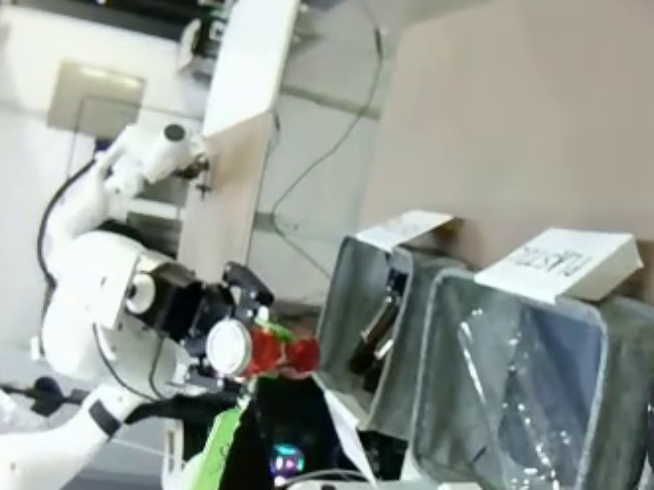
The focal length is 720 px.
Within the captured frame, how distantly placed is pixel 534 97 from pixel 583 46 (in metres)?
0.096

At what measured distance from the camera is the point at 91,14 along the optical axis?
217.97 inches

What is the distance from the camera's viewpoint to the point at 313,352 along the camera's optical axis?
740 millimetres

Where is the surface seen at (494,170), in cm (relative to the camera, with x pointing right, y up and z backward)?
(20.0, 8.9, -84.7)

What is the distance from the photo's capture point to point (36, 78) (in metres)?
5.550

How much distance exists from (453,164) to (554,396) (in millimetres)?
385

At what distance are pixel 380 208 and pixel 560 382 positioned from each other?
550 millimetres

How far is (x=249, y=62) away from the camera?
236.5cm

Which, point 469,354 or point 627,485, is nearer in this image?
point 627,485

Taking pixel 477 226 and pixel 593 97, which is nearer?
pixel 593 97

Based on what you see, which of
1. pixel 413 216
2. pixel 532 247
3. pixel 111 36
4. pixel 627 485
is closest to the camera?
pixel 627 485

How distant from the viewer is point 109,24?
568.1 centimetres

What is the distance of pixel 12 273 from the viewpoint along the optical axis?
5.472m

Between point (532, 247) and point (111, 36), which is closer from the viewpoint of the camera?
point (532, 247)

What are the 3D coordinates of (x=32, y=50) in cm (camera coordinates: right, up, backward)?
(-248.3, 158.8, -554.3)

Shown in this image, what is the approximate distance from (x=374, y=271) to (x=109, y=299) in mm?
431

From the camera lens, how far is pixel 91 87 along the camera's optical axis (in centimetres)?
570.1

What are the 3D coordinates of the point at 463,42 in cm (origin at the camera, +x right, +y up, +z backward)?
(18.7, 28.5, -97.4)

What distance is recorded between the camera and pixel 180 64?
5.751 metres

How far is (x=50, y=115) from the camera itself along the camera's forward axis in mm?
5590

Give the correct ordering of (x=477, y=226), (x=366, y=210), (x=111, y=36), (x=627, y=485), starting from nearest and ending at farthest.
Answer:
(x=627, y=485)
(x=477, y=226)
(x=366, y=210)
(x=111, y=36)

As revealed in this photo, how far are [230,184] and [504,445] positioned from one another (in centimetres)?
167.9

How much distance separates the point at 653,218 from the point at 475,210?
308mm
